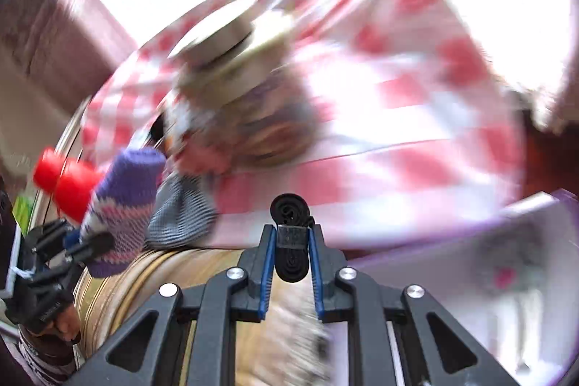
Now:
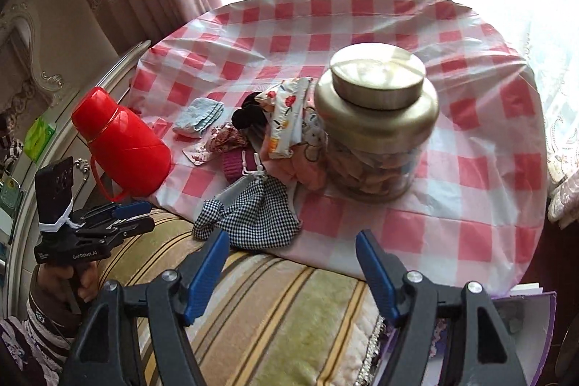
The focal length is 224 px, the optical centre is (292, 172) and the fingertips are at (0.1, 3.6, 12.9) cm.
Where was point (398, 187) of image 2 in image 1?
[299, 138]
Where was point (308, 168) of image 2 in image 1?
[206, 153]
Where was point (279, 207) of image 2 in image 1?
[195, 199]
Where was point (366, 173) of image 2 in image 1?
[248, 134]
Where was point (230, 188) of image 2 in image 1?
[156, 195]
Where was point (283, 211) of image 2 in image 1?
[198, 201]
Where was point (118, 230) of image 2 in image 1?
[73, 262]
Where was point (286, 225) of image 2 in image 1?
[202, 214]
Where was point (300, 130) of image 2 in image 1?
[185, 121]
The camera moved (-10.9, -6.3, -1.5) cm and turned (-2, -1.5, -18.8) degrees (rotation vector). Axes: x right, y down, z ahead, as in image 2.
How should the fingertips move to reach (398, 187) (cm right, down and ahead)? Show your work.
In image 1: (299, 138)
Lens distortion: too large to triangulate
Depth ≈ 27.0 cm
Right of the camera ≈ 13.9 cm
Down from the camera ≈ 2.0 cm
From the fingertips = (right, down, depth) - fingertips = (13.9, 2.0, 27.0) - (0.1, 3.6, 12.9) = (13.8, -1.6, 14.1) cm
Would closing now pinch that exact spot? no
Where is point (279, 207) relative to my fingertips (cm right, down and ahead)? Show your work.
In image 1: (195, 199)
Lens distortion: too large to triangulate
Depth ≈ 29.7 cm
Right of the camera = (x - centre x) · depth / focal length = (279 - 292) · 29.7 / 224 = -1.7 cm
Down from the camera = (y - centre y) · depth / focal length = (207 - 172) · 29.7 / 224 = 4.6 cm
From the fingertips = (right, down, depth) - fingertips = (-1.7, 4.6, 29.7) - (0.1, 3.6, 12.9) = (-1.8, 1.0, 16.8) cm
Would closing now pinch that exact spot? no
